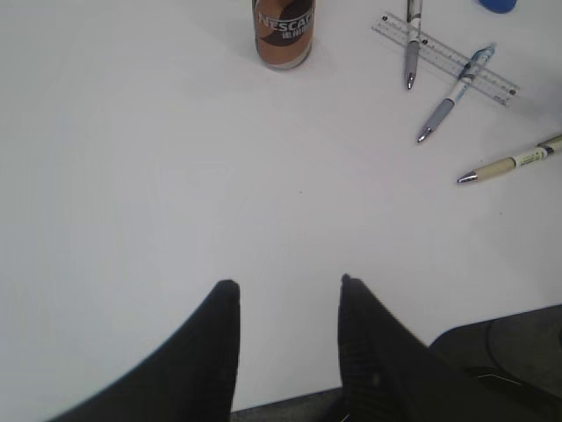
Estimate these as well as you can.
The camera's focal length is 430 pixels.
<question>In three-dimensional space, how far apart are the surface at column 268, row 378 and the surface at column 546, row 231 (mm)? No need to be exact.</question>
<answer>Approx. 271 mm.</answer>
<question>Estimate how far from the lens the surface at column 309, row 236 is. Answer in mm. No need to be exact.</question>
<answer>Approx. 381 mm.</answer>
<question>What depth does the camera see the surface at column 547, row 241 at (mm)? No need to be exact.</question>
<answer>Approx. 380 mm.</answer>
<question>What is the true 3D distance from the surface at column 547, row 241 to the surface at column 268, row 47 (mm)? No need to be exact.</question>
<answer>Approx. 308 mm.</answer>
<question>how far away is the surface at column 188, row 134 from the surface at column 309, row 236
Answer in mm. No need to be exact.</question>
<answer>Approx. 155 mm.</answer>
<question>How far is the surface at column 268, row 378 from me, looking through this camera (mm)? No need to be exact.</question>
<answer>Approx. 339 mm.</answer>
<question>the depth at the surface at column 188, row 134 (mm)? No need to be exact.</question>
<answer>Approx. 420 mm.</answer>
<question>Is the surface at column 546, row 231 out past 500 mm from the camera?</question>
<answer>No.</answer>
